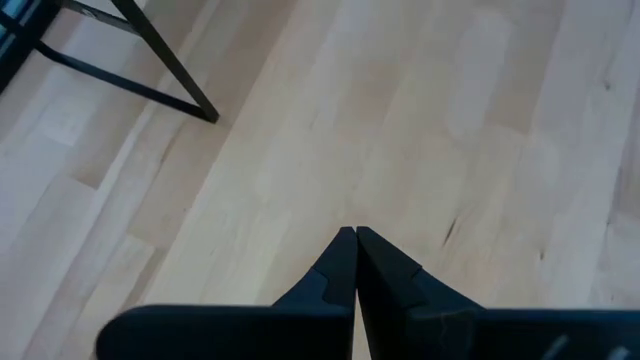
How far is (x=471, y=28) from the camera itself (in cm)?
35.4

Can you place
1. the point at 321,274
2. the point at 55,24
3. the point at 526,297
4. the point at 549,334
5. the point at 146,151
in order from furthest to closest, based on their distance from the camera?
1. the point at 55,24
2. the point at 146,151
3. the point at 526,297
4. the point at 321,274
5. the point at 549,334

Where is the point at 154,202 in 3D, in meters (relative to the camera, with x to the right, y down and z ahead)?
(-0.163, 0.018, 0.311)

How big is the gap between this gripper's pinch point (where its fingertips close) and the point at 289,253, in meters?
0.202

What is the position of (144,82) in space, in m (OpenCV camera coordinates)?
(-0.188, -0.106, 0.339)

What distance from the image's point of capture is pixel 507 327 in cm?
3.5

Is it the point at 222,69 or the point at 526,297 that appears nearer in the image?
the point at 526,297

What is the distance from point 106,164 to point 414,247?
1.023 feet

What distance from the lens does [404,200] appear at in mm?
313

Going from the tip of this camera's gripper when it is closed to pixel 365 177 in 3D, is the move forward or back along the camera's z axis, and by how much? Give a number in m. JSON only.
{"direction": "forward", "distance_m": 0.208}

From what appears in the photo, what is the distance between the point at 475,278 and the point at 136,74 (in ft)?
1.304

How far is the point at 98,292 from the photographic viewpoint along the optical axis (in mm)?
293

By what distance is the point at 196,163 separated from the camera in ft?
1.050

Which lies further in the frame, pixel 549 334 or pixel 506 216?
pixel 506 216

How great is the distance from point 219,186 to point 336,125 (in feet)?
0.429

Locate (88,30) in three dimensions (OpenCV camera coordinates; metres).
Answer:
(-0.258, -0.168, 0.352)

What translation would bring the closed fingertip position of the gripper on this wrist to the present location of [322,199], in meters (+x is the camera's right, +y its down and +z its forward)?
(-0.010, -0.004, 0.203)

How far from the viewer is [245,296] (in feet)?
0.962

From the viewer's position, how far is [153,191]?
0.313m

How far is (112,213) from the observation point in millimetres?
309

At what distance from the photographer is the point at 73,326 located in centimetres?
28.7

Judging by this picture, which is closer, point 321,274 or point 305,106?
point 321,274

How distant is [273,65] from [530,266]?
322 millimetres

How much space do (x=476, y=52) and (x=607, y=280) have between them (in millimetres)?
257

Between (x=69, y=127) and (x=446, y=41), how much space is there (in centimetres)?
40.6

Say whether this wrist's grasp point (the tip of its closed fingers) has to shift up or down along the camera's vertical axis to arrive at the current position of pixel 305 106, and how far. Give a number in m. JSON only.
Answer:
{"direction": "up", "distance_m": 0.098}

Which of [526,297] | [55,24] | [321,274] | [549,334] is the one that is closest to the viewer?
[549,334]
